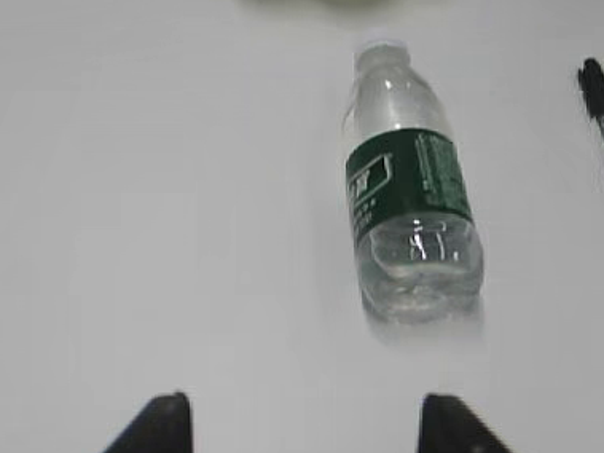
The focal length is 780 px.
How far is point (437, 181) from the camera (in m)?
0.373
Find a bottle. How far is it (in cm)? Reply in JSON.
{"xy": [415, 233], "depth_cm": 36.0}
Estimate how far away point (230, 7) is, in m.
0.535
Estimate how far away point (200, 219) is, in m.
0.430
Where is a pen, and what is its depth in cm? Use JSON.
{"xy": [601, 109], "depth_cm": 46.9}
